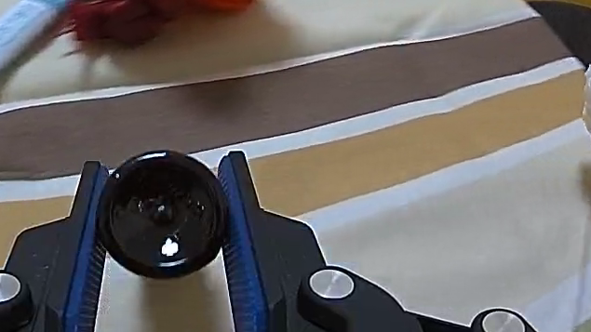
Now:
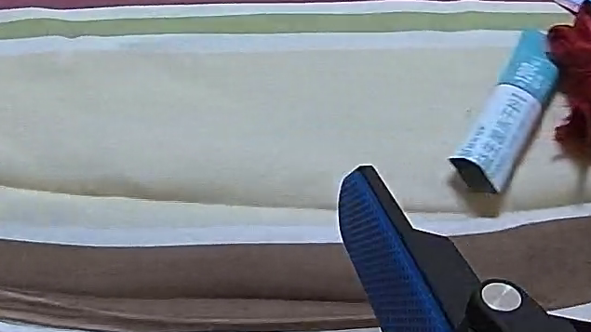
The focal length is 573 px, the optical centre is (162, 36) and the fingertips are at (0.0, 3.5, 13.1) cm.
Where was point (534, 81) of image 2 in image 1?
out of view
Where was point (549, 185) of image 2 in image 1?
[53, 76]
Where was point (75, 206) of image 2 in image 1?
out of view
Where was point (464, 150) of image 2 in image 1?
out of view
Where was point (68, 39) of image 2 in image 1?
out of view
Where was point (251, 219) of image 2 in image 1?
out of view
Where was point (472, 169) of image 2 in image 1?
out of view
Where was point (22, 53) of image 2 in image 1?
out of view
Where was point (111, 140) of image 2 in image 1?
out of view
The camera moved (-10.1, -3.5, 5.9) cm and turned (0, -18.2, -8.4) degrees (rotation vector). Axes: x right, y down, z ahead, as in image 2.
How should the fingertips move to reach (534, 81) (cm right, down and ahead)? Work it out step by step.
In image 1: out of view, so can't triangulate
Depth ~ 17.5 cm
Right of the camera ~ 13.5 cm
Down from the camera ~ 1.6 cm
From the fingertips = (right, down, depth) - fingertips = (13.5, 1.6, 17.5) - (0.0, 3.5, 13.1) = (13.5, -1.9, 4.4) cm
Is that point where the fingertips would close? no
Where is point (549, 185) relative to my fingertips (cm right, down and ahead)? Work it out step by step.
In image 1: (53, 76)
Lens distortion: too large to triangulate
Depth ~ 15.2 cm
Right of the camera ~ 12.7 cm
Down from the camera ~ 4.9 cm
From the fingertips = (right, down, depth) - fingertips = (12.7, 4.9, 15.2) - (0.0, 3.5, 13.1) = (12.7, 1.4, 2.1) cm
Is that point where the fingertips would close? no
